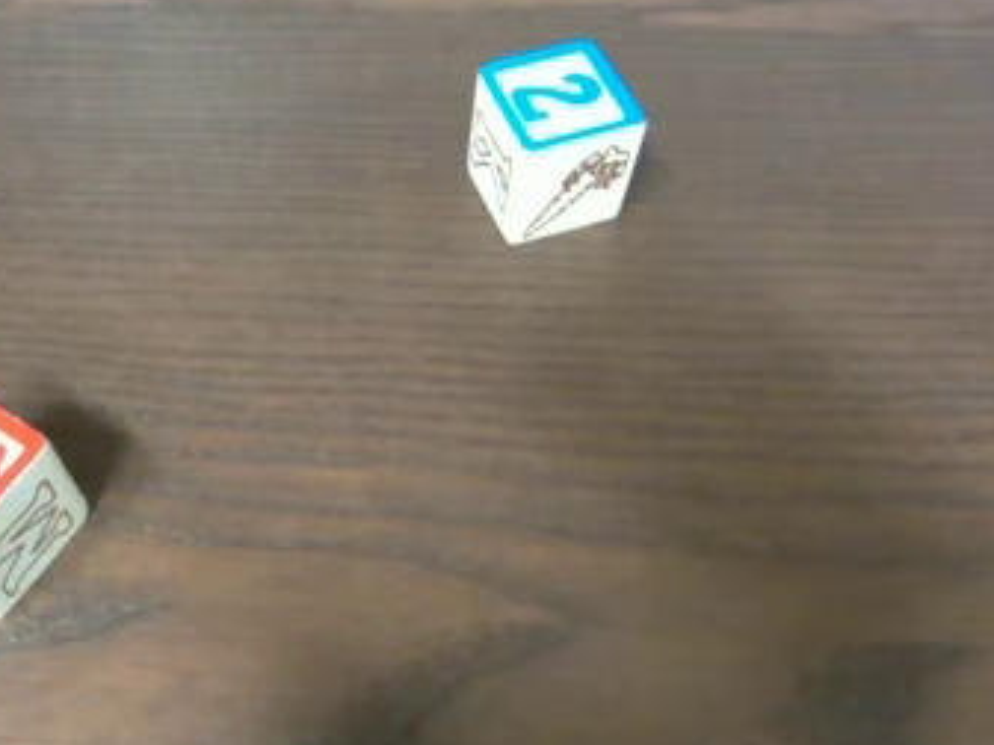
Input: For a 25 mm opening, is the block at 557,122 narrow enough? Return a boolean.
Output: False
Input: Guess how far the block at 557,122 is from the lens.
Output: Roughly 208 mm.
